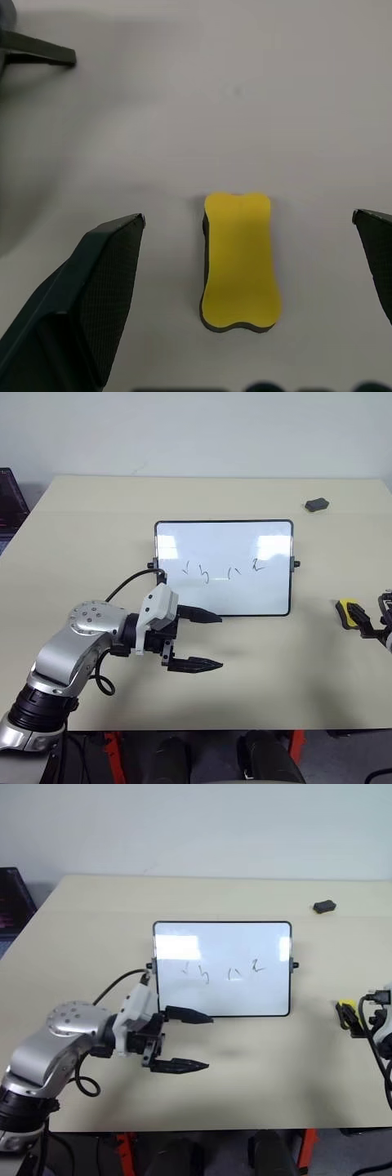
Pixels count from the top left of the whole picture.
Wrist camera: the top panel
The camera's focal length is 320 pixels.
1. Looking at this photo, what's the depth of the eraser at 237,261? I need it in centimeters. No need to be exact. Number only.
16
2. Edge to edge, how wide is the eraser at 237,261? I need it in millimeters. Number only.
34
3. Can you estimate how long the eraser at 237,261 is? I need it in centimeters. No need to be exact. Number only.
7
